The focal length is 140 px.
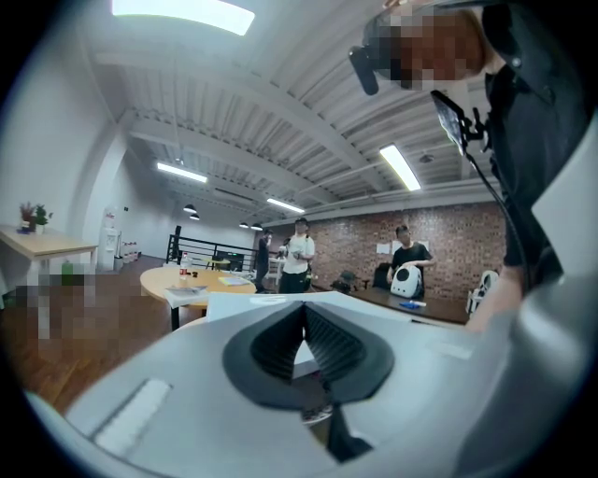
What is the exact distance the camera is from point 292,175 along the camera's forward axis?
318.2 centimetres

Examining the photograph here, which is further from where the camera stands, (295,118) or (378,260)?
(378,260)

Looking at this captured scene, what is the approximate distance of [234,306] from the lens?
264mm

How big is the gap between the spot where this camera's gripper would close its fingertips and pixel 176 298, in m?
0.900

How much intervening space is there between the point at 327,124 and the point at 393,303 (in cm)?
232.5

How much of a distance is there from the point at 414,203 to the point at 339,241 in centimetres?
216.8

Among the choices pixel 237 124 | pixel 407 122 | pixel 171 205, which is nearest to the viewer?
pixel 407 122

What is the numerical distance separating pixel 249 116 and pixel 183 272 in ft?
7.241

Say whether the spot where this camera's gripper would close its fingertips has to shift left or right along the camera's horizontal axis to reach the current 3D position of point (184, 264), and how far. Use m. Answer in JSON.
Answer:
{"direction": "left", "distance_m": 0.990}

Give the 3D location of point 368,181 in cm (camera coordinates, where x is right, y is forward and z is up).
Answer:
(133.3, 254.3, 102.1)

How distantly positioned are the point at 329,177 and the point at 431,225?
2.461 meters

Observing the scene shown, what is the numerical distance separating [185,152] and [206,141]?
105.9cm

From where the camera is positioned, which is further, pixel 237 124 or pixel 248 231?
pixel 248 231

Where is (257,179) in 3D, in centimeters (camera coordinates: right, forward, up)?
(-123.2, 375.2, 151.4)

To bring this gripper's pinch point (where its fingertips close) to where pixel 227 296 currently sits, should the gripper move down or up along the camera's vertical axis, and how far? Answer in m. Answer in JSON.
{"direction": "down", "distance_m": 0.101}

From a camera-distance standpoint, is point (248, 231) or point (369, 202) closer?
point (369, 202)

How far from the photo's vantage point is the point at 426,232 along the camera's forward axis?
2291 millimetres

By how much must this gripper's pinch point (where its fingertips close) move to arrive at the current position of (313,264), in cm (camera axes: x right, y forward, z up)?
(40.4, 448.6, -99.6)

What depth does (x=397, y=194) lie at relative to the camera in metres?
2.617

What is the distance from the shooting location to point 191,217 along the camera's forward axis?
4034mm

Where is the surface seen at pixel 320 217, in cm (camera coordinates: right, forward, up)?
(68.0, 476.3, 52.0)

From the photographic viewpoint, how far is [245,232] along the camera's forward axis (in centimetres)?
496.1

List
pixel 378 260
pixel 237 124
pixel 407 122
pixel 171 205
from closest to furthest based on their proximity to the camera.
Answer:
pixel 407 122, pixel 237 124, pixel 378 260, pixel 171 205

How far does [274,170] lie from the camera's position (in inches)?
114.34

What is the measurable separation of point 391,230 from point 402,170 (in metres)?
1.701

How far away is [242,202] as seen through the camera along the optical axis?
4555mm

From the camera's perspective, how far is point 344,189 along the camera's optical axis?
3637 mm
